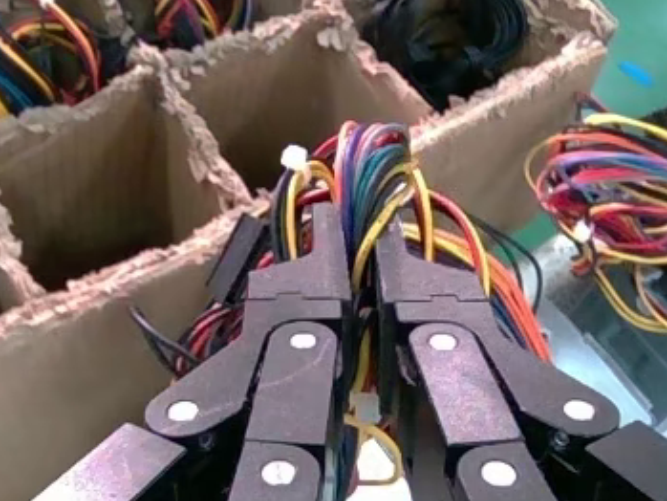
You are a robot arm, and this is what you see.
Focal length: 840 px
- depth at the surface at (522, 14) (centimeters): 42
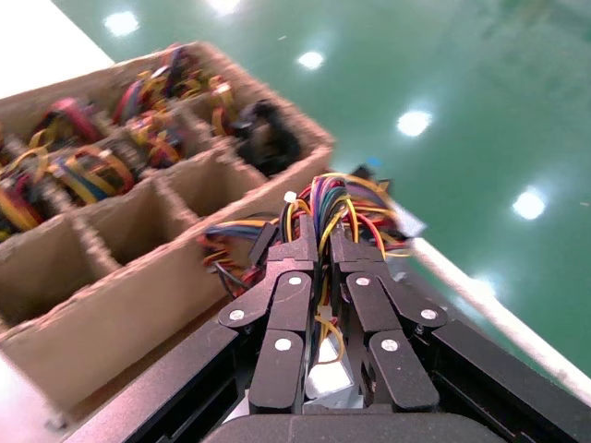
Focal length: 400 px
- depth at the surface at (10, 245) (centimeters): 35
